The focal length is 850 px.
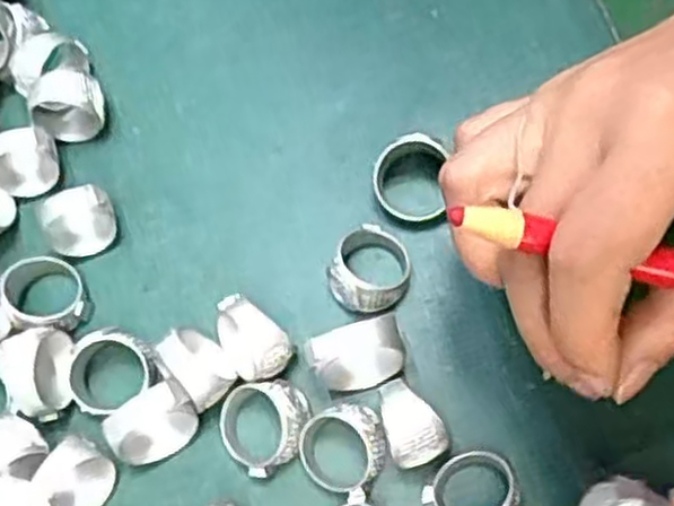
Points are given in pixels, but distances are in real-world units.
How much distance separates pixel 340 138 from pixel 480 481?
0.120 metres

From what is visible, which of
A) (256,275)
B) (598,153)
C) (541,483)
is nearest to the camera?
(598,153)

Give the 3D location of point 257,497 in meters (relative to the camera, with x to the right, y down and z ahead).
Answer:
(-0.023, 0.073, 0.253)

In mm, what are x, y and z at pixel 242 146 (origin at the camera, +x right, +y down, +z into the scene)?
(-32, -36, 292)

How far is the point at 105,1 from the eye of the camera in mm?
319

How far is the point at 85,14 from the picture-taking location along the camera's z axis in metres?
0.317

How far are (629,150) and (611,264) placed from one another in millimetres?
24

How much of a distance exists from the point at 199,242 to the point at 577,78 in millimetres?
137

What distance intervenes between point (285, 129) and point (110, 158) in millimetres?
61

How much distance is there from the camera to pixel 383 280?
0.888 feet

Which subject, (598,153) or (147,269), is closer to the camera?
(598,153)

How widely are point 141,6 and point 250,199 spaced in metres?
0.090

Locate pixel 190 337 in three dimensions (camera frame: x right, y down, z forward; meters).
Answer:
(-0.045, 0.026, 0.262)

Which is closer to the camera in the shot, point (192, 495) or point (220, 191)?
point (192, 495)

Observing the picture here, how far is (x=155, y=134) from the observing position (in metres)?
0.297

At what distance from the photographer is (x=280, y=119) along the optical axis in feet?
0.963

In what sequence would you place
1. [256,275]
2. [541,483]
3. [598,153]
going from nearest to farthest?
[598,153] < [541,483] < [256,275]

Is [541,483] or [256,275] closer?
[541,483]

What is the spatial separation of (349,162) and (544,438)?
0.109 meters

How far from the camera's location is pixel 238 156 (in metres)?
0.291

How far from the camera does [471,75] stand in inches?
11.33

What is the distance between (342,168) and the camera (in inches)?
11.14

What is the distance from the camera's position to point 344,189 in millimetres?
281
